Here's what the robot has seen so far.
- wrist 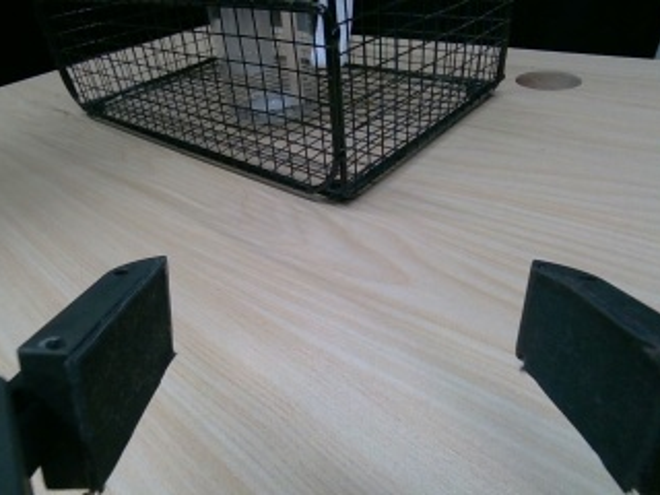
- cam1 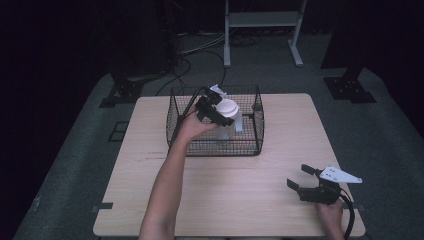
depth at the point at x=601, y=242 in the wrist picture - 8.3 in
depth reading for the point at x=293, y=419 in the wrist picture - 5.9 in
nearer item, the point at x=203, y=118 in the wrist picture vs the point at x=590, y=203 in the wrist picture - the point at x=590, y=203 in the wrist picture
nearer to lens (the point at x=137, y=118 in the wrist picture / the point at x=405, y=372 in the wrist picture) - the point at x=405, y=372 in the wrist picture
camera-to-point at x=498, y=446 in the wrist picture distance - 5.4 in
